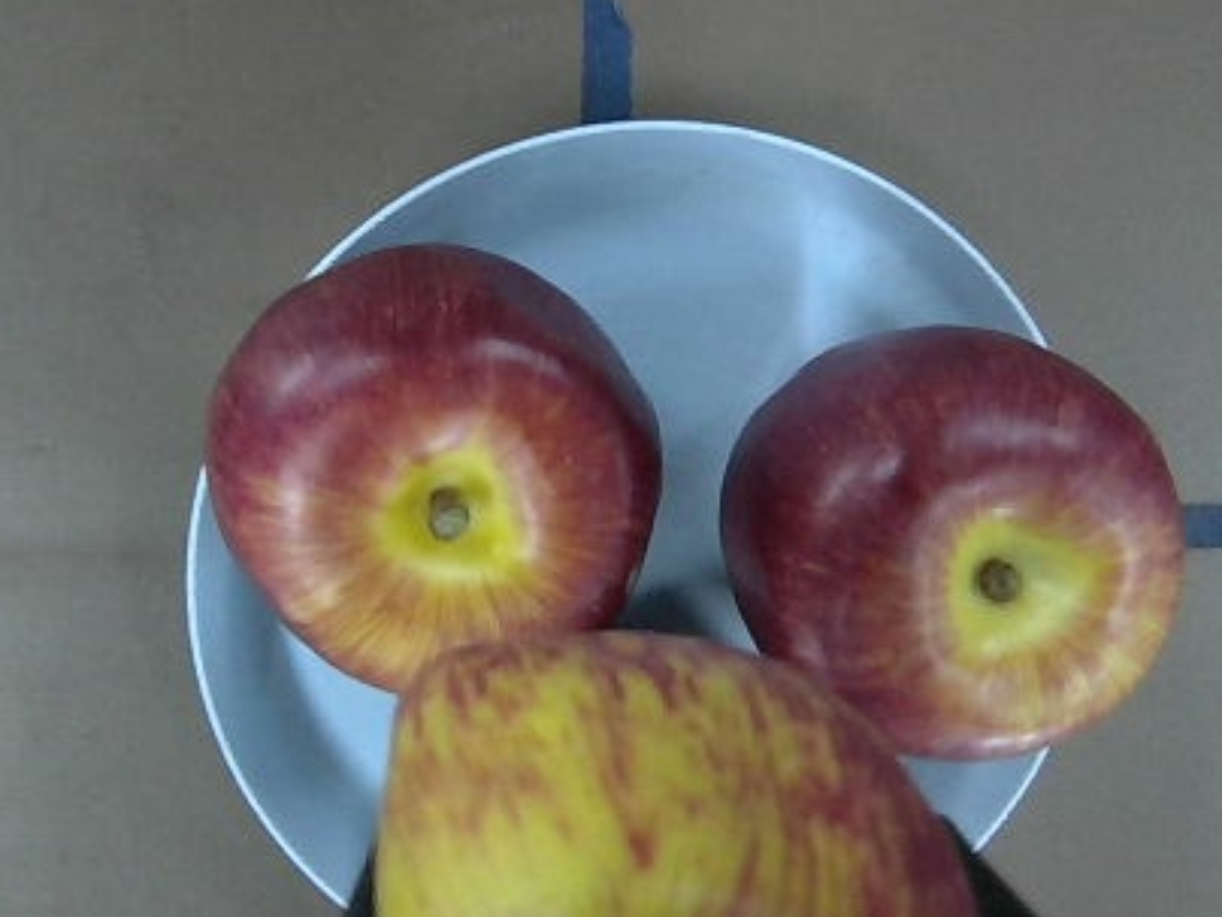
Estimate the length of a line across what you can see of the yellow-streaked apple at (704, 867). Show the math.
Physical span ≈ 4.9 cm
Edges: (376, 867), (963, 867)
Span in pixels = 963 − 376 = 587 px
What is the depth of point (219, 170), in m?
0.279
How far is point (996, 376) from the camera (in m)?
0.234
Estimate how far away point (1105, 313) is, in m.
0.298
